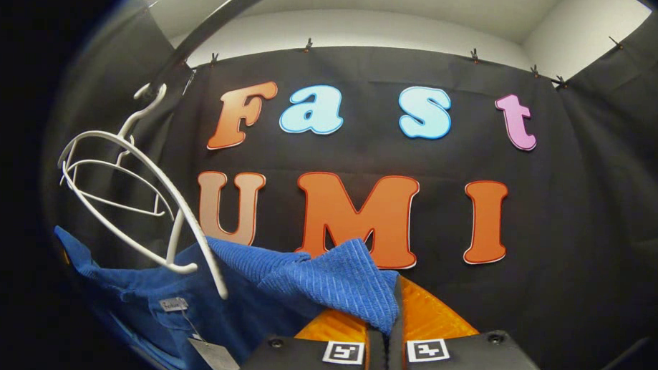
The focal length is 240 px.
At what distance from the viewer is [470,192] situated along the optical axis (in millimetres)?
585

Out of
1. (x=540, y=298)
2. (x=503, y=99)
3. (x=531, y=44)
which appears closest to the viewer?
(x=540, y=298)

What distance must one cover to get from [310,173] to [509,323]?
84.5 centimetres

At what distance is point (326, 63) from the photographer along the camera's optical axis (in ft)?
2.825

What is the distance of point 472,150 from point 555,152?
0.444 m

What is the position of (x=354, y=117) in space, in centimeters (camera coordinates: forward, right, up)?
(73.4, 7.7, 25.5)

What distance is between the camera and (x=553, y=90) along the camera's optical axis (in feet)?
2.255

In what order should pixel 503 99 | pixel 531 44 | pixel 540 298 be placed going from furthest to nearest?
pixel 531 44 > pixel 503 99 > pixel 540 298

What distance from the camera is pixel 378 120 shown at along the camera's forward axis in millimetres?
714

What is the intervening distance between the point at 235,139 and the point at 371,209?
555 mm

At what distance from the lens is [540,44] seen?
1.209m

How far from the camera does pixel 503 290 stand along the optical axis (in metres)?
0.470

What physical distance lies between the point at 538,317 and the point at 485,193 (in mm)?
571

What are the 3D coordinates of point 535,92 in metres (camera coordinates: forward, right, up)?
(0.692, 0.985, 0.531)

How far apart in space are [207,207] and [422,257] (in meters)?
0.712

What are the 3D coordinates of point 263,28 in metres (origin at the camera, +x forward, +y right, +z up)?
(1.659, -0.749, 1.660)

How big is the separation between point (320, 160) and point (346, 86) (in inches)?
14.03

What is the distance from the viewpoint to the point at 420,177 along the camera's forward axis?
62.4 cm

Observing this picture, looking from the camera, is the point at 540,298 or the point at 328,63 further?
the point at 328,63

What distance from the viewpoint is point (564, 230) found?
0.476m

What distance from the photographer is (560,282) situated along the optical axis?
1.369 feet

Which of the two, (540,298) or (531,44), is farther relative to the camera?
(531,44)
